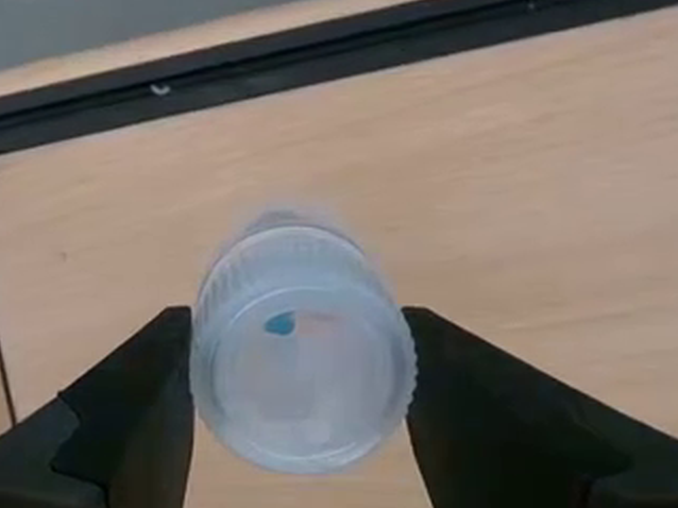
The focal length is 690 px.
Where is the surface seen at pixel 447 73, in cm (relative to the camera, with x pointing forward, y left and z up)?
(19.2, -2.9, 4.9)

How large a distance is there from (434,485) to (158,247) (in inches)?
4.72

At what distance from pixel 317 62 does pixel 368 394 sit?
0.128 metres

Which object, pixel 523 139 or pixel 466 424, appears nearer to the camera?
pixel 466 424

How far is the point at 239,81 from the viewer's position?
0.194m

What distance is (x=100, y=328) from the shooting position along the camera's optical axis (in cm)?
19.2

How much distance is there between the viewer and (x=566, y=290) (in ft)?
0.663

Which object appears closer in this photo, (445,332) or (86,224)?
(445,332)

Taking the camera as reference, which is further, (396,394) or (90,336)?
(90,336)

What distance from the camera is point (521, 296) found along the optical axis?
0.201 meters

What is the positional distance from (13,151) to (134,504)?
0.152m

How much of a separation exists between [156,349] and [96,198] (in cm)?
11.7

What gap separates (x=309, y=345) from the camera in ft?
0.298

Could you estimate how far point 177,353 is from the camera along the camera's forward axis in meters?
0.083

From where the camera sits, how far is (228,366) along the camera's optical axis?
0.089 meters

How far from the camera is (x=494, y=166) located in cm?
19.6

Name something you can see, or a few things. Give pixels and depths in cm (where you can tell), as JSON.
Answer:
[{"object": "pale clear medicine bottle", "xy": [304, 368]}, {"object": "shelf board", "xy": [568, 192], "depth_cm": 19.9}]

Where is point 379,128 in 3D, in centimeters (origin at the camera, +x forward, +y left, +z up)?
(19.2, -1.0, 3.5)
